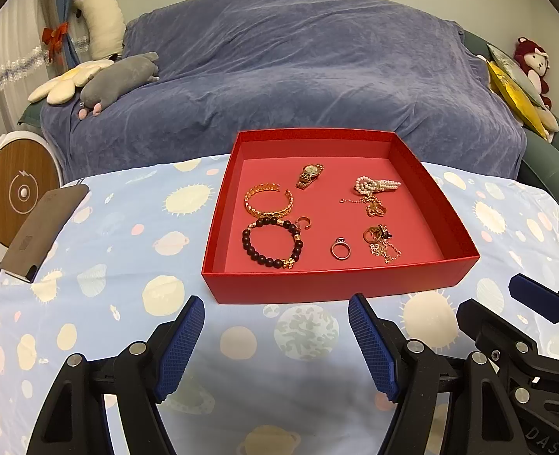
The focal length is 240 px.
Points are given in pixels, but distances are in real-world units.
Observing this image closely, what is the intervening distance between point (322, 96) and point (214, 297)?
0.69 meters

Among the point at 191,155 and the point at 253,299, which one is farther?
the point at 191,155

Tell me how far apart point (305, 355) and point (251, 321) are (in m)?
0.05

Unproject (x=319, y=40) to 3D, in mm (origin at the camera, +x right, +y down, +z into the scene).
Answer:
(182, -853, 843)

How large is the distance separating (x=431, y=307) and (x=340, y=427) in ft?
0.45

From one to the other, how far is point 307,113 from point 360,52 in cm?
55.2

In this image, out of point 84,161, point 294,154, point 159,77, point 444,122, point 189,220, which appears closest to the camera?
point 189,220

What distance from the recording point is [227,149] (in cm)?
76.7

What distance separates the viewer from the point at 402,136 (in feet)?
2.31

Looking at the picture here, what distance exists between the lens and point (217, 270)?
200 mm

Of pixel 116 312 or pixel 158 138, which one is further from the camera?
pixel 158 138

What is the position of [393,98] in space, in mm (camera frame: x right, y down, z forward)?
(384, -441, 669)

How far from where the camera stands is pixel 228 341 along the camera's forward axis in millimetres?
176

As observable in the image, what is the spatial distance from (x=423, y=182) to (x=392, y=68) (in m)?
0.94

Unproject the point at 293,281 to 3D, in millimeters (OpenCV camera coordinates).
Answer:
(10, 39, 172)

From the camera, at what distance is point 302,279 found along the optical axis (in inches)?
6.68

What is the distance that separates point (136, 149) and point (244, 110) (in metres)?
0.43

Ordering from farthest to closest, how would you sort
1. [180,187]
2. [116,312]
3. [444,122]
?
[444,122] → [180,187] → [116,312]

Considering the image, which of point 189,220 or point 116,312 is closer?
point 116,312

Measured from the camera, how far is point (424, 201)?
0.26 m

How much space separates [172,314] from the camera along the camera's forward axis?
7.56 inches

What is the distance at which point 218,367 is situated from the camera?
0.16 metres

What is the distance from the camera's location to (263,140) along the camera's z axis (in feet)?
1.11
